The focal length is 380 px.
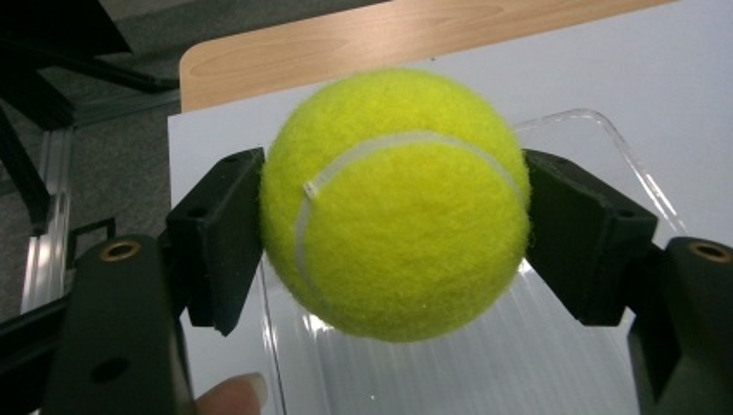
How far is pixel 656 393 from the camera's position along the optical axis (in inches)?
2.56

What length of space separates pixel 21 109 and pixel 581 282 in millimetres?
1352

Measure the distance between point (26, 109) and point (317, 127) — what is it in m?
1.296

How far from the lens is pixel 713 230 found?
0.705ft

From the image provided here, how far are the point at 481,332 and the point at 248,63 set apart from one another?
278 mm

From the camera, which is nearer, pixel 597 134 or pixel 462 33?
pixel 597 134

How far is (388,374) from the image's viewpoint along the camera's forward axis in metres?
0.189

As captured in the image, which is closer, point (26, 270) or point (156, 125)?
point (26, 270)

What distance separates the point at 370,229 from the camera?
80 millimetres

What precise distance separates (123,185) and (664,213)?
3.701ft

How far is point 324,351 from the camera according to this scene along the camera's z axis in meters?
0.196

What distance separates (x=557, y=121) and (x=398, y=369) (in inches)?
7.55

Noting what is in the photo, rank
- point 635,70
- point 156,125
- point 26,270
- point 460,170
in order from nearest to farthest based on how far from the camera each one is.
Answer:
point 460,170 < point 635,70 < point 26,270 < point 156,125

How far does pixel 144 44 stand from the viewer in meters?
1.251

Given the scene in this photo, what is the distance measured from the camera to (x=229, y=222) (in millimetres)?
82

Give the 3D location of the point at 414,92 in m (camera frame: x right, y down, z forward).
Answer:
(0.011, -0.026, 0.086)

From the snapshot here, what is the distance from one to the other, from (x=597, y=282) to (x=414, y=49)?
0.283m

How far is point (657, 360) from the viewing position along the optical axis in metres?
0.067

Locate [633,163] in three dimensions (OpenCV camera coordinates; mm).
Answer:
(172, -28, 237)

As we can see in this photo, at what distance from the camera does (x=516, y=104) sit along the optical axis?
0.261 meters

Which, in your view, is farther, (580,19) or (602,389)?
(580,19)

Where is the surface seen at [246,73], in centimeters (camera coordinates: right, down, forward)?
(-10.0, -11.2, 31.4)

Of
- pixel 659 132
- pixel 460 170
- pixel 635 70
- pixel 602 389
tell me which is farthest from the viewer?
pixel 635 70
